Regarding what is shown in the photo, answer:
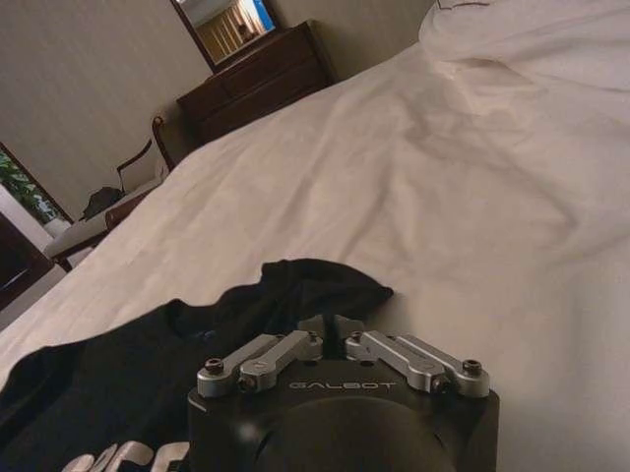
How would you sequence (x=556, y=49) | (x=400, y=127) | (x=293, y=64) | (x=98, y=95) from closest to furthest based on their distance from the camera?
(x=556, y=49)
(x=400, y=127)
(x=293, y=64)
(x=98, y=95)

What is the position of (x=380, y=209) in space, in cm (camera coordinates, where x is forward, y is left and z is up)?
(43.1, -7.8, 3.1)

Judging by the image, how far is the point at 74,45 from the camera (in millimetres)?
3148

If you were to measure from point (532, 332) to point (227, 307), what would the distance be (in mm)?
288

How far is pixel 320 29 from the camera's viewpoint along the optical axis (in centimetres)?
295.8

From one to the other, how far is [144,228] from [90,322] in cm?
36.6

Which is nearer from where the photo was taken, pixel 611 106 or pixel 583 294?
pixel 583 294

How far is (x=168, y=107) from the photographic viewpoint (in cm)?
280.6

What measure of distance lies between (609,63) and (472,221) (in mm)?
172

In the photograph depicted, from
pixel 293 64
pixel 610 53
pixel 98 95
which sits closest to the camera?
pixel 610 53

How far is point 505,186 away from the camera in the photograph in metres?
0.368

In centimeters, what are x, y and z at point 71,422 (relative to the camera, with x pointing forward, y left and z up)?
(37.7, 23.7, -18.3)

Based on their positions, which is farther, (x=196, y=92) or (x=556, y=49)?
(x=196, y=92)

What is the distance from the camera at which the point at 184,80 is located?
3.225 metres

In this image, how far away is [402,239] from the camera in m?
0.377

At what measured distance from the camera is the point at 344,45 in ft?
9.848

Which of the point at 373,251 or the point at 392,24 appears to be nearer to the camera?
the point at 373,251

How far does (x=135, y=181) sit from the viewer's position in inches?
144.65

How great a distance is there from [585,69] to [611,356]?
299mm

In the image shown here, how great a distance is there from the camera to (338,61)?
3.064m

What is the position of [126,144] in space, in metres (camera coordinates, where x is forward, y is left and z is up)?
(3.549, 1.707, 0.873)

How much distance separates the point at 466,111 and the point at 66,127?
12.843 feet

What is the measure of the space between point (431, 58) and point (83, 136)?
3535 millimetres
